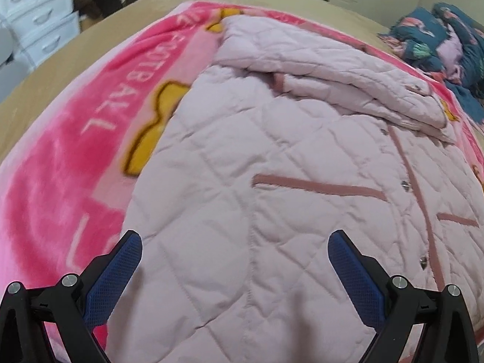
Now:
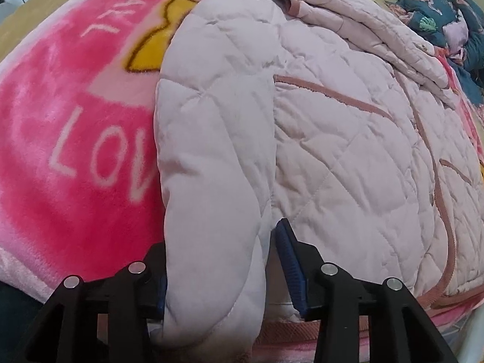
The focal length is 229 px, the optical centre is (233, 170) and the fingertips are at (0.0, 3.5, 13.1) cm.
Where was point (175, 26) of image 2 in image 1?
[166, 121]
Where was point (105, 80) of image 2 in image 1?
[106, 184]
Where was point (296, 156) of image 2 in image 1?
[272, 260]
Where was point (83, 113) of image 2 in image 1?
[90, 221]
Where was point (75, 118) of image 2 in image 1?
[83, 225]
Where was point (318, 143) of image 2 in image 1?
[293, 246]
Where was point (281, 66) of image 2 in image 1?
[263, 160]
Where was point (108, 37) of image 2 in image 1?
[106, 134]
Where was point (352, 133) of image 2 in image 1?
[329, 227]
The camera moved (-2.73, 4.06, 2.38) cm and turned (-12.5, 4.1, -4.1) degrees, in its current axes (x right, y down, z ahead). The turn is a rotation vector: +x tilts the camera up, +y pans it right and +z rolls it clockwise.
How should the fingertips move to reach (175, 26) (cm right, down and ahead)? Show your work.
Match in image 1: (166, 121)
Lens distortion: too large to triangulate
Depth: about 21.3 cm
Right of the camera: about -6.4 cm
Down from the camera: about -16.1 cm
Offset = (right, down, depth) - fingertips = (-6.4, -16.1, 21.3) - (0.0, 3.5, 13.1) = (-6.4, -19.6, 8.2) cm
Between the fingers? no
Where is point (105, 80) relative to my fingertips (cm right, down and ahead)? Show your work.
Match in image 1: (106, 184)
Lens distortion: too large to triangulate
Depth: about 16.2 cm
Right of the camera: about -10.9 cm
Down from the camera: about -7.7 cm
Offset = (right, down, depth) - fingertips = (-10.9, -7.7, 16.2) - (0.0, 3.5, 13.1) = (-10.9, -11.2, 3.1) cm
Between the fingers? no
